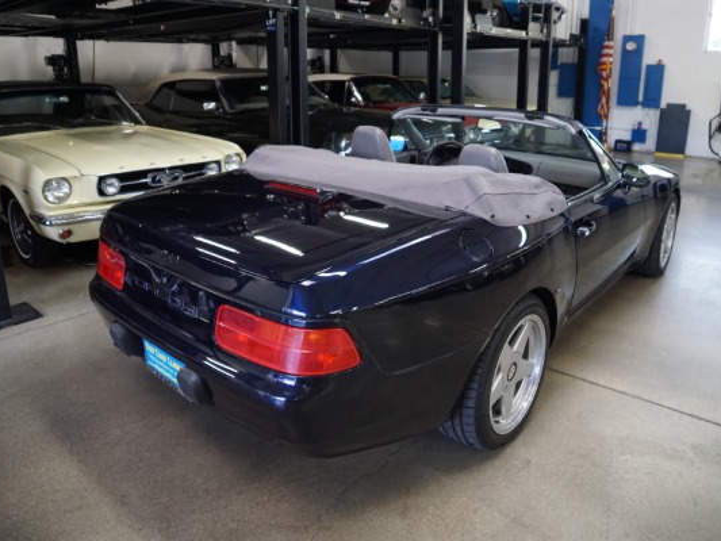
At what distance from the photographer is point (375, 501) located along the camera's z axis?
205 cm

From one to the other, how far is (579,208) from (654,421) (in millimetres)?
939

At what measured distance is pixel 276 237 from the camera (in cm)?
188

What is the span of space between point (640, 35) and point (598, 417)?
10.1 meters

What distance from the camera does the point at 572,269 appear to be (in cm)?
255

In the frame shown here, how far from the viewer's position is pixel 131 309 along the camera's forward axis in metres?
2.16

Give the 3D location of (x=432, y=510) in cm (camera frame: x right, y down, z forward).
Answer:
(24, 79, 199)

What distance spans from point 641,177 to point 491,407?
5.40 feet

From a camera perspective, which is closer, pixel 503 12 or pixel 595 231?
pixel 595 231

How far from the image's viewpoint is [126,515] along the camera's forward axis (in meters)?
1.99

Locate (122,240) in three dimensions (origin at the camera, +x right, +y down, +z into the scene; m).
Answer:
(-0.86, -0.11, 2.21)

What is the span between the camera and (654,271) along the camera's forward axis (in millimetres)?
4181

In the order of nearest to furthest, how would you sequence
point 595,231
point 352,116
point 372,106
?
point 595,231 → point 352,116 → point 372,106

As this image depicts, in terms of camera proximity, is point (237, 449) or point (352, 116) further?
point (352, 116)

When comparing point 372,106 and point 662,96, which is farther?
point 662,96

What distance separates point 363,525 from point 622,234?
207cm

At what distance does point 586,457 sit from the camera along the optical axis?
2254mm

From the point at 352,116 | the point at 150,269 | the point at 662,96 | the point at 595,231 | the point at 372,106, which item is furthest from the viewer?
the point at 662,96

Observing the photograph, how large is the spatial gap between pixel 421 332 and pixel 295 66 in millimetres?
3431

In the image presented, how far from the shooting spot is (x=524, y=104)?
27.8 ft

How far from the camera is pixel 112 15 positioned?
18.9ft

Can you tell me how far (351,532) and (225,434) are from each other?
739mm

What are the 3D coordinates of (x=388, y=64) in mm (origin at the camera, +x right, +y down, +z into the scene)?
(676, -4898, 14459)
